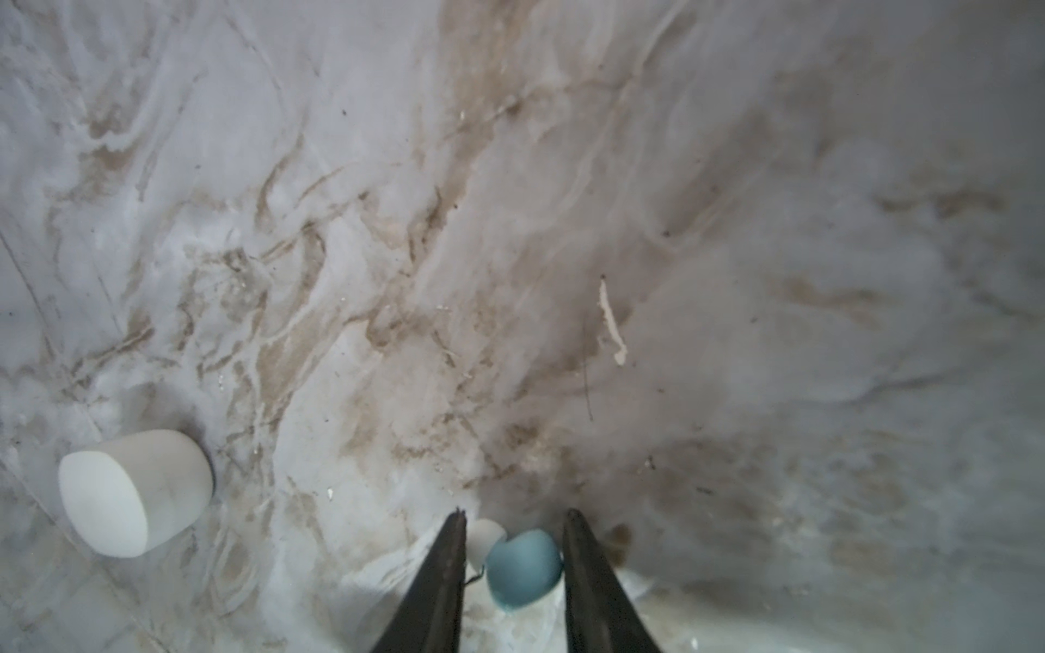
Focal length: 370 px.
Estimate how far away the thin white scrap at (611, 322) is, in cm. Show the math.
Actual span ≈ 1.9 cm
Opposite edges: (600, 280), (623, 364)
Span in pixels = √((623 - 600)² + (364 - 280)²) = 87 px
Distance = focal length · actual span / span in pixels = 370 · 1.9 / 87 = 8.1 cm
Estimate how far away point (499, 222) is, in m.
0.09
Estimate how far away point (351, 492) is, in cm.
12.3
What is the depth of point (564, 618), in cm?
10.2
